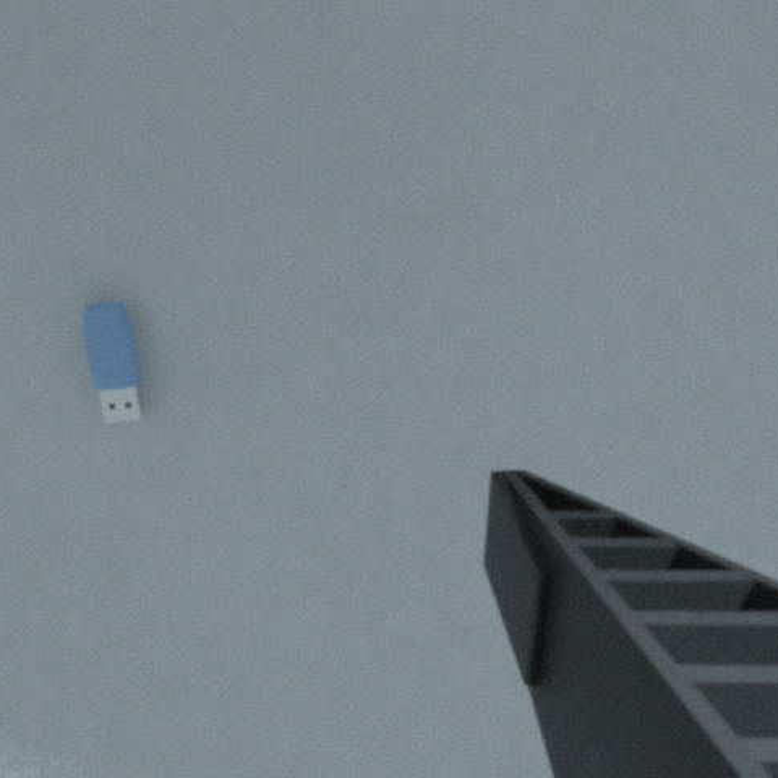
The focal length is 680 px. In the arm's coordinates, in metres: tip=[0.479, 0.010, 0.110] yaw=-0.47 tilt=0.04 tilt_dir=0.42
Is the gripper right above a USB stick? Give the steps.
USB stick: at (114, 360)
Spot straight below the gripper: (250, 334)
Gap right in the image: about -0.042 m
Gap up in the image: about -0.006 m
Image right, in the arm's axes = (cos(yaw), sin(yaw)) = (cos(-0.47), sin(-0.47)) = (0.892, -0.453)
Image up, in the arm's axes = (-sin(yaw), cos(yaw)) = (0.453, 0.892)
Move = gap right * image right + gap up * image up = -0.042 * (0.892, -0.453) + (-0.006) * (0.453, 0.892) = (-0.040, 0.014) m
Target = tip + move = (0.479, 0.010) + (-0.040, 0.014) = (0.439, 0.024) m
Length of the move = sqrt((-0.040)^2 + 0.014^2) = 0.042 m
Lined up (within 0.02 m)? 0.042 >= 0.02, so no
